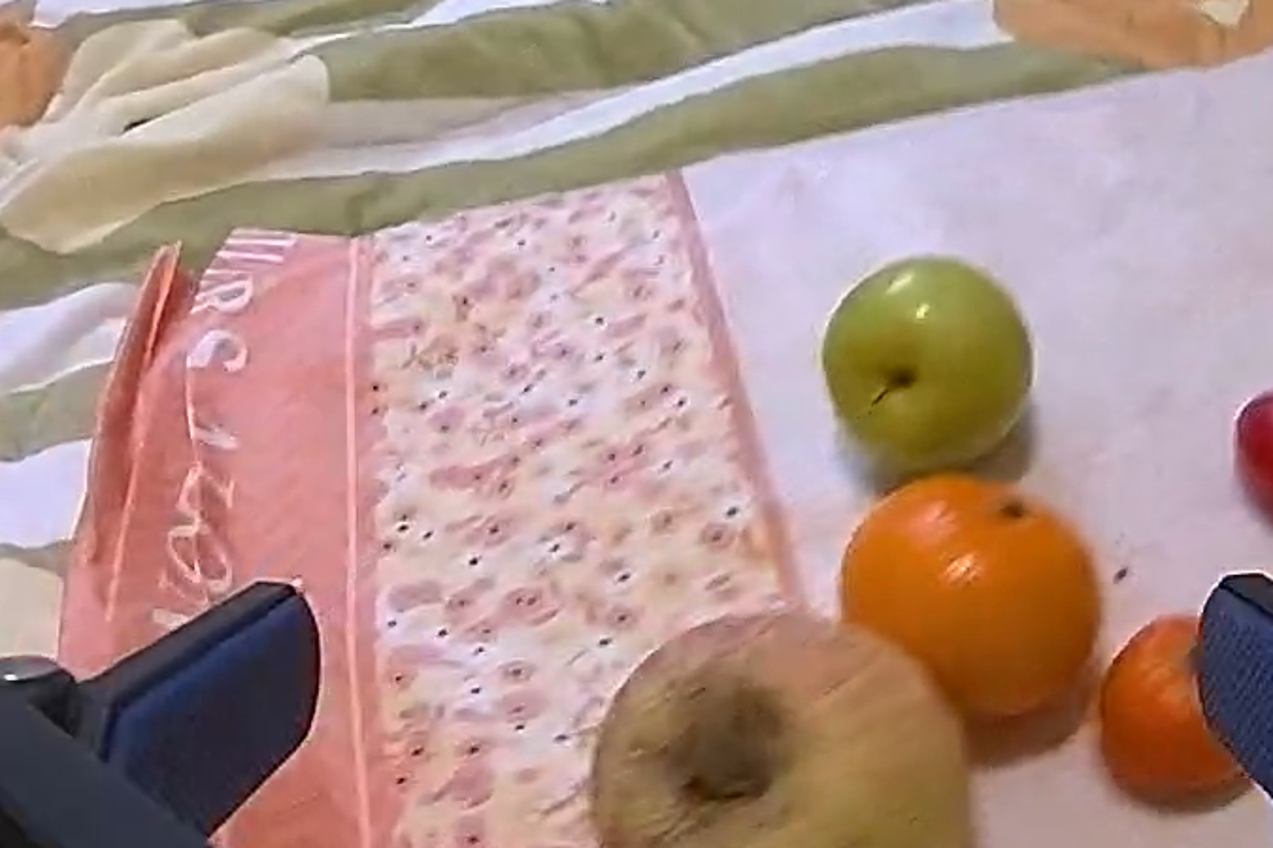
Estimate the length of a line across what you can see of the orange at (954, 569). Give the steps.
True size ≈ 5.8 cm
Edge pixels: (875, 506), (1083, 672)
Size in pixels = √((1083 − 875)² + (672 − 506)²) = 266 px
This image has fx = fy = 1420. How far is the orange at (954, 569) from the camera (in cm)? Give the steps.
Depth = focal length × true size / size in pixels = 1420 × 5.8 / 266 = 31.0 cm
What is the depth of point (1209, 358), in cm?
38.4
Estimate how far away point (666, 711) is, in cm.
25.2
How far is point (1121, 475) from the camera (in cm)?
35.6
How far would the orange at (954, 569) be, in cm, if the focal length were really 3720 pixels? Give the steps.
Depth = focal length × true size / size in pixels = 3720 × 5.8 / 266 = 81.1 cm
